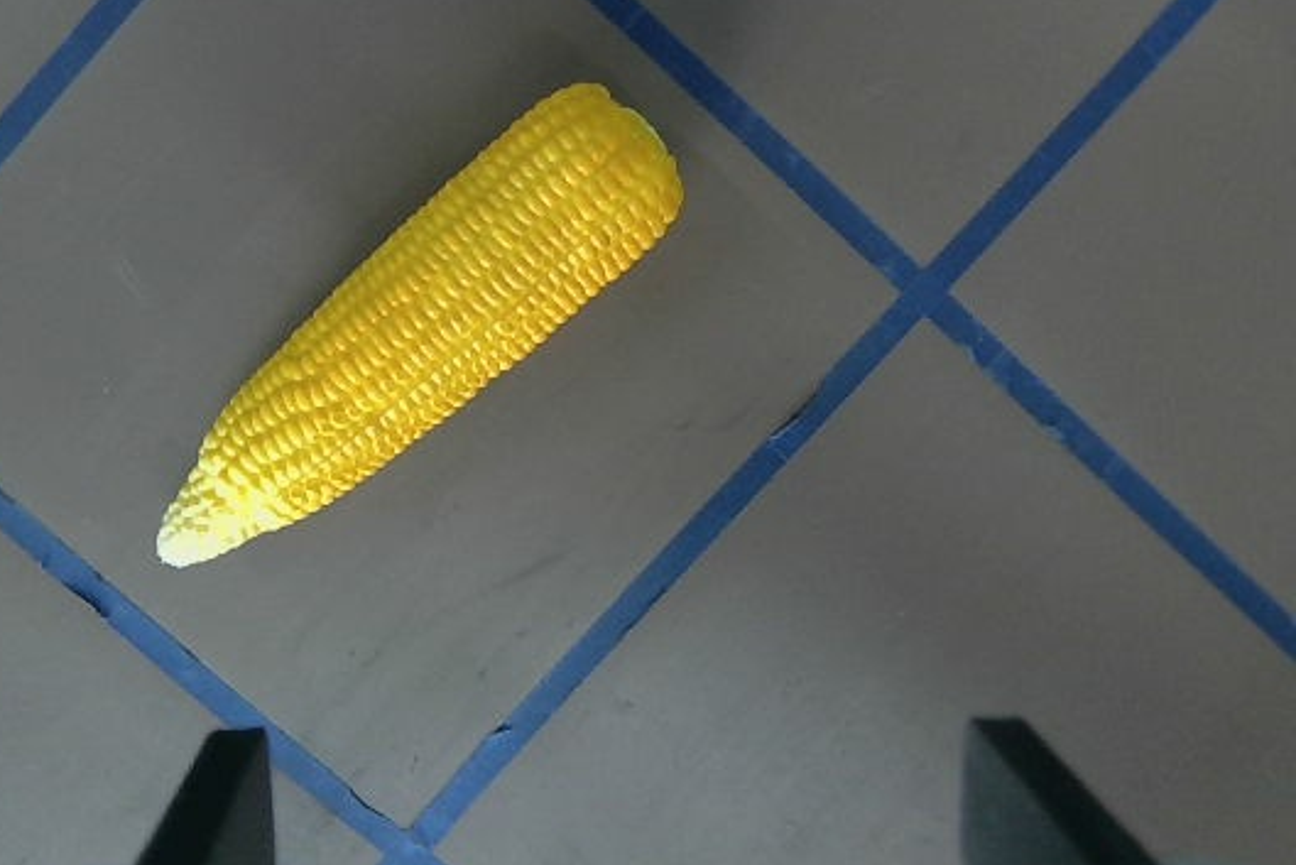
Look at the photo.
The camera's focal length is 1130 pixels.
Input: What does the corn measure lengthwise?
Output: 18.3 centimetres
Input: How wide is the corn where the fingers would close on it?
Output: 4.7 centimetres
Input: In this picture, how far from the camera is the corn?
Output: 29.9 centimetres
